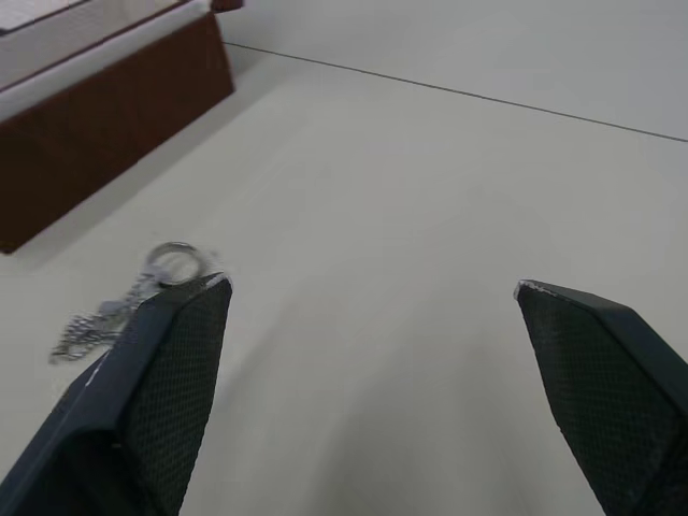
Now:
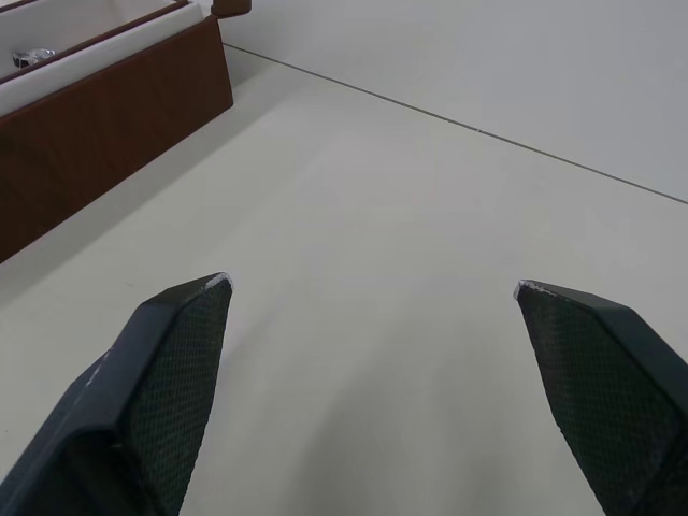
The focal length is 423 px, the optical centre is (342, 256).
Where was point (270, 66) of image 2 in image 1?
[267, 56]
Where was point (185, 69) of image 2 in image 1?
[189, 59]
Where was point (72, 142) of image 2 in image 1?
[96, 124]
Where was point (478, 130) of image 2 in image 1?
[457, 91]
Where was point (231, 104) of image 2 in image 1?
[234, 91]
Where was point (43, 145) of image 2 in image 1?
[72, 127]
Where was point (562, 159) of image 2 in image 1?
[535, 109]
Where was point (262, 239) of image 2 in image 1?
[263, 195]
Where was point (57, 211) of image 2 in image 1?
[87, 186]
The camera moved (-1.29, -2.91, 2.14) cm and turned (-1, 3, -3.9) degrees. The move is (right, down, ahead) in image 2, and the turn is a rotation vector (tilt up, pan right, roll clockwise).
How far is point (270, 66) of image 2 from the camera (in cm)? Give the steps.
Match in image 1: (267, 56)
Lens distortion: small
Corrected for the turn = (267, 56) rotated by (1, -3, 3.9) degrees = (258, 39)
Parallax in y = 39 - 66 = -27 px
Pixels from centre = 39 - 256 = -217 px
Depth = (focal length * move down - pixels from centre * move ahead) / parallax = (423 * (-2.91) - (-217) * 2.14) / (-27) = (-1230.93 - (-464.38)) / (-27) = -766.55 / (-27) = 28.4 cm
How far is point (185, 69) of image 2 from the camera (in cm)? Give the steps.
Match in image 1: (189, 59)
Lens distortion: small
Corrected for the turn = (189, 59) rotated by (1, -3, 3.9) degrees = (177, 35)
Parallax in y = 35 - 69 = -34 px
Pixels from centre = 35 - 256 = -221 px
Depth = (focal length * move down - pixels from centre * move ahead) / parallax = (423 * (-2.91) - (-221) * 2.14) / (-34) = (-1230.93 - (-472.94)) / (-34) = -757.99 / (-34) = 22.3 cm
